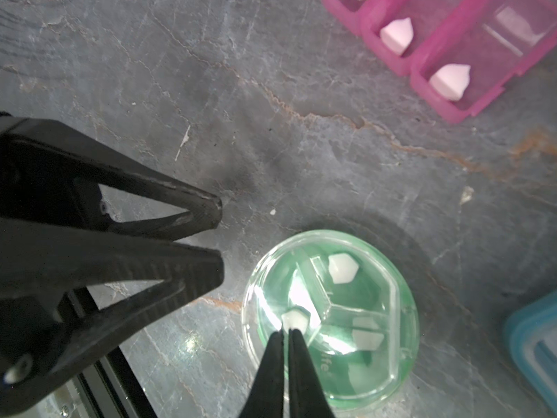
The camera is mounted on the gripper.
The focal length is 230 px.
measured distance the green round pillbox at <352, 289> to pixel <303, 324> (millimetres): 28
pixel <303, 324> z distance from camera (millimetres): 110
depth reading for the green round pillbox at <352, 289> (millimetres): 103
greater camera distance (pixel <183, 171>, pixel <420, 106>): pixel <183, 171>
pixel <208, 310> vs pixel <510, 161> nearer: pixel <510, 161>
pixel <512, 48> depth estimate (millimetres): 91
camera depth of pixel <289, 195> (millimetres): 132
